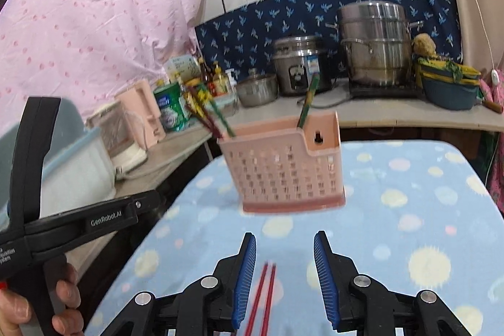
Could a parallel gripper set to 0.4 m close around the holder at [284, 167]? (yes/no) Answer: yes
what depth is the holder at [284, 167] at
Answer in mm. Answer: It's roughly 337 mm from the lens.
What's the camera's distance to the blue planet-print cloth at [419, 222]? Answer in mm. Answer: Looks like 295 mm.
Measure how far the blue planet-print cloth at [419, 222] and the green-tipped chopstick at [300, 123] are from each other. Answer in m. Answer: Just about 0.232 m.
